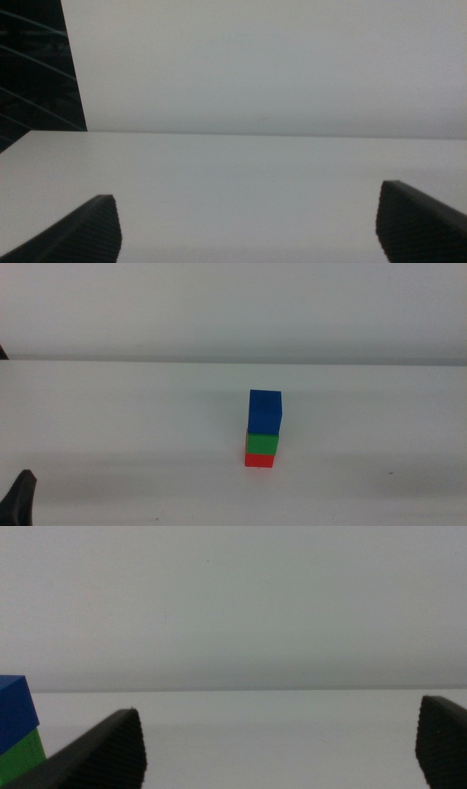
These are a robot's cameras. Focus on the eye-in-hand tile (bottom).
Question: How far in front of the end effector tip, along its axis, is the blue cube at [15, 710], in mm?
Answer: 178 mm

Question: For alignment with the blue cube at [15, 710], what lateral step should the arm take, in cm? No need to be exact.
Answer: 22 cm to the left

